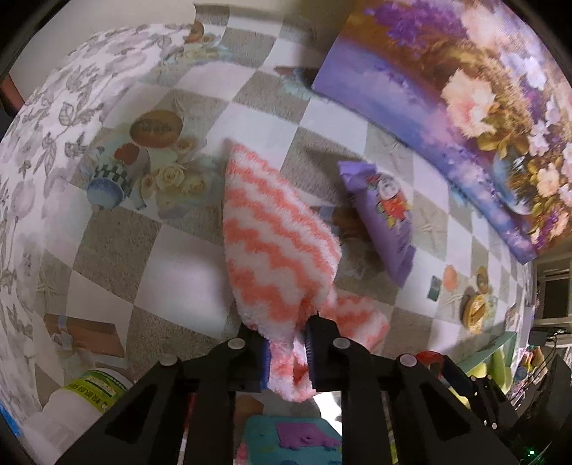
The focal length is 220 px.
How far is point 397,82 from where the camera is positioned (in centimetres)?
14.7

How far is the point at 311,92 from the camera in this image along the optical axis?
0.613 ft

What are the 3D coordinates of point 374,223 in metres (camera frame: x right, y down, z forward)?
(0.062, -0.016, 0.144)

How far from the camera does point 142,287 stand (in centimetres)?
12.6

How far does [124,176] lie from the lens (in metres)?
0.132

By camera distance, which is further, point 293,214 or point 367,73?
point 367,73

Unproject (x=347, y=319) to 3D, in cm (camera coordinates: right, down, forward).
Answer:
(4.2, 5.0, 13.7)

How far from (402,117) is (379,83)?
0.151 feet

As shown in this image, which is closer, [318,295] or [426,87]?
[318,295]

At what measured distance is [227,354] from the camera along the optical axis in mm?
72

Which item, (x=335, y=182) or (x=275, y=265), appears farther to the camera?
(x=335, y=182)

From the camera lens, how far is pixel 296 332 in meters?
0.097

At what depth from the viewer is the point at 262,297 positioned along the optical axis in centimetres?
9.6

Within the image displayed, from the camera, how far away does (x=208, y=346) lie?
0.132 metres

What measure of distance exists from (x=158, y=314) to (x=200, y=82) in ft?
0.685

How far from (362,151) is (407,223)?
8.3 cm

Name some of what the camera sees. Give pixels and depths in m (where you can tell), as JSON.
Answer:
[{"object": "pouch", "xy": [384, 218], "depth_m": 0.140}, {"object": "white bottle", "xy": [82, 401]}, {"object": "checked table", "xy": [172, 265], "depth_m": 0.134}]

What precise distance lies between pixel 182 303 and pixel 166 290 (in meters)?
0.015
